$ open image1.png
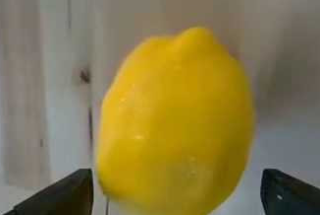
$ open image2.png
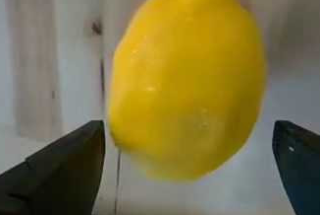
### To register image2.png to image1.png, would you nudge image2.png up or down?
down

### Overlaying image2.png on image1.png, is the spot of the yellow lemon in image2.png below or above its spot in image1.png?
above

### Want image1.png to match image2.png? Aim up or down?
down

